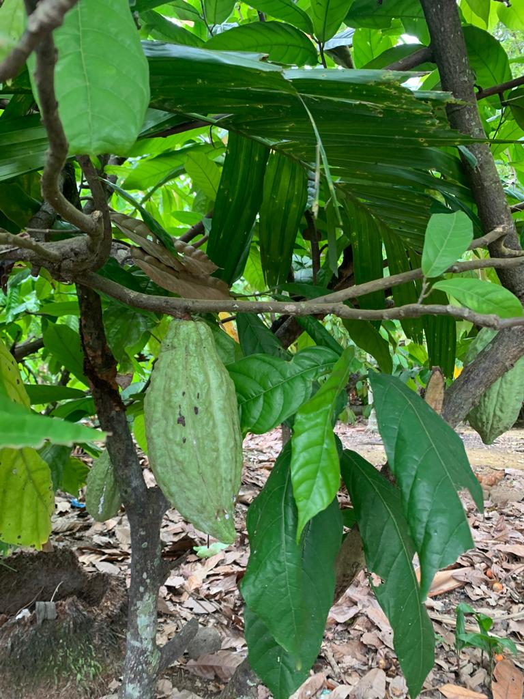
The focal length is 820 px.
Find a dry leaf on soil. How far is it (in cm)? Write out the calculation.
Location: (215, 665)
Edge pixels: (187, 668), (241, 662)
Size in pixels = sqrt((241 - 187)^2 + (668 - 662)^2) = 54 px
True size: about 8.8 cm
Depth = focal length * true size / size in pixels = 820 * 8.8 / 54 = 133.6 cm
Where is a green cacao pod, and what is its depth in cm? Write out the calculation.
Location: (194, 429)
Edge pixels: (179, 320), (209, 534)
Size in pixels = sqrt((209 - 179)^2 + (534 - 320)^2) = 216 px
True size: about 19.7 cm
Depth = focal length * true size / size in pixels = 820 * 19.7 / 216 = 74.8 cm
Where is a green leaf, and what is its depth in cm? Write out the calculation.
Location: (426, 474)
Edge pixels: (397, 378), (452, 560)
Size in pixels = sqrt((452 - 397)^2 + (560 - 378)^2) = 190 px
True size: about 17.0 cm
Depth = focal length * true size / size in pixels = 820 * 17.0 / 190 = 73.4 cm
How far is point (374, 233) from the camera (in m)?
1.084
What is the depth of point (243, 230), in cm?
102.9
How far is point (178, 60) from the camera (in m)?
0.678
